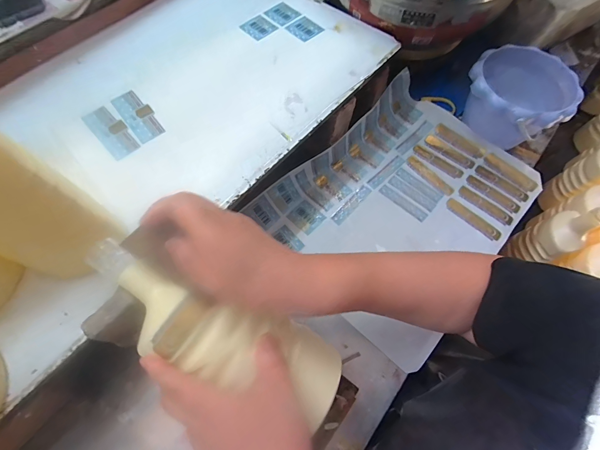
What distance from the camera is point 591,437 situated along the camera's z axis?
0.585 ft

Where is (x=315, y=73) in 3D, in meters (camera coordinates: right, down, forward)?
(0.023, -0.211, 0.445)

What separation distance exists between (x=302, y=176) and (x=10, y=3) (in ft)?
2.10

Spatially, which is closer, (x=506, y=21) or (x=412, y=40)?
(x=412, y=40)

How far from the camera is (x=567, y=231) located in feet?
1.83

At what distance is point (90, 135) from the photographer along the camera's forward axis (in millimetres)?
416

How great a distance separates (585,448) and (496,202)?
399mm

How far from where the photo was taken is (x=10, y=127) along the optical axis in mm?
408

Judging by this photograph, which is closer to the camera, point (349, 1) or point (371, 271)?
point (371, 271)

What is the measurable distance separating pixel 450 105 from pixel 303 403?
1.792ft

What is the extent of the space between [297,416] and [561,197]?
80.6cm

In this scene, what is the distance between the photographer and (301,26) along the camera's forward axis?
1.615 ft

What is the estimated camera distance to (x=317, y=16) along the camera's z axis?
1.645 feet

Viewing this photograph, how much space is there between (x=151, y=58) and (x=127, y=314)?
0.37 meters

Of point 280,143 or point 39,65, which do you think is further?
point 39,65

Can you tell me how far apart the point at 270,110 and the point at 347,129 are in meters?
0.13

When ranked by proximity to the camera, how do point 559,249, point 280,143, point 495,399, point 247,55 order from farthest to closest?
point 559,249
point 247,55
point 280,143
point 495,399

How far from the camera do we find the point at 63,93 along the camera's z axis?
0.45m

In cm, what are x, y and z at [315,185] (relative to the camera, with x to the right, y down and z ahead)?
(2.6, -6.5, 51.8)

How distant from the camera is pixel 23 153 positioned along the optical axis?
0.778 ft

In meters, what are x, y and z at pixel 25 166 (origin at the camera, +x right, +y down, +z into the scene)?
(-0.193, -0.041, 0.233)

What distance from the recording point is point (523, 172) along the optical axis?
20.45 inches

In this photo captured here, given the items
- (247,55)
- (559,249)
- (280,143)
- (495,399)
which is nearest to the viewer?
(495,399)
